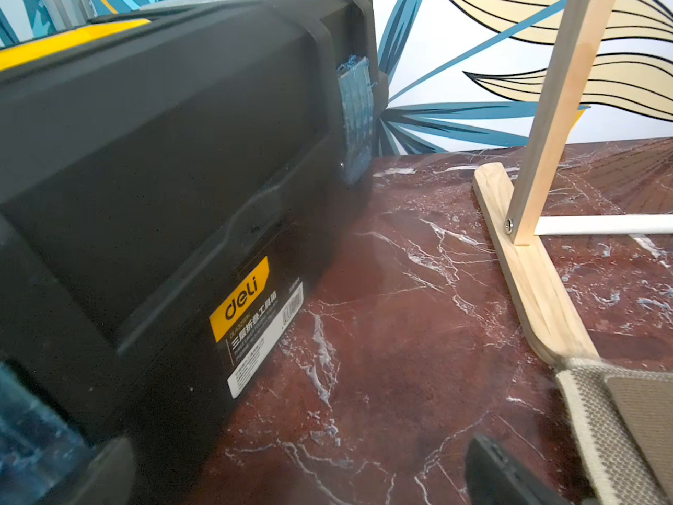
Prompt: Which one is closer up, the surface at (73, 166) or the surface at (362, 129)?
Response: The nearer one is the surface at (73, 166).

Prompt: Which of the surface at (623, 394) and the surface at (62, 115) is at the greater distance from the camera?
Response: The surface at (623, 394), it's more distant.

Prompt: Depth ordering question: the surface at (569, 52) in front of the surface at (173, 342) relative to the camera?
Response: No

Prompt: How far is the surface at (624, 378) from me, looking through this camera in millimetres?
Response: Approximately 194 millimeters.

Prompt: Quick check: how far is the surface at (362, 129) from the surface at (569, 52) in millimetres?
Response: Straight line: 122 millimeters.

